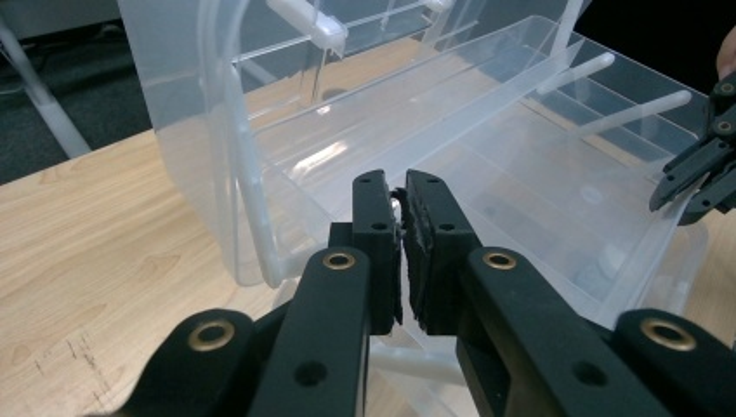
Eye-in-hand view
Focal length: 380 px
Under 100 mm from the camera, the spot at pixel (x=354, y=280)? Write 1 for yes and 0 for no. 1
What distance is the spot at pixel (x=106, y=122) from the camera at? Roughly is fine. Approx. 1389 mm.
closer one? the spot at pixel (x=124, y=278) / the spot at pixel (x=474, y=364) The spot at pixel (x=474, y=364).
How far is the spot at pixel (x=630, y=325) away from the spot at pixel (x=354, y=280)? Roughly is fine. Approx. 47 mm.
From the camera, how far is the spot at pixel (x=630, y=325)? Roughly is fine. Approx. 61 mm.
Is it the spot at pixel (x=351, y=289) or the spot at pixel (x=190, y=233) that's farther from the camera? The spot at pixel (x=190, y=233).
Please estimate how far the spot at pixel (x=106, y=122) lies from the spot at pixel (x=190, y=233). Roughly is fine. Approx. 1351 mm.
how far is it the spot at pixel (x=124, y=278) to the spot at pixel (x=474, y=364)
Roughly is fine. Approx. 338 mm.
